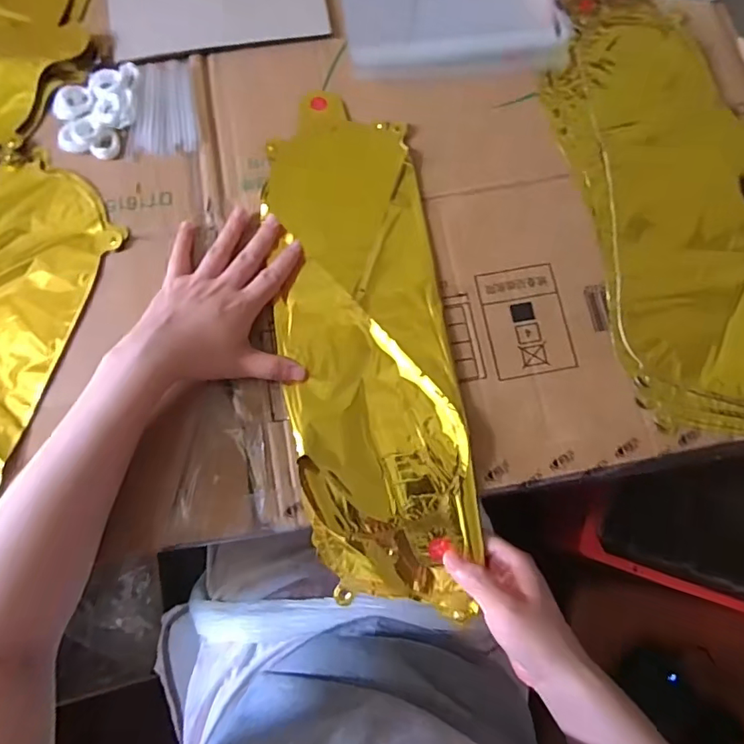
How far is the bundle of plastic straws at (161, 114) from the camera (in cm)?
45.0
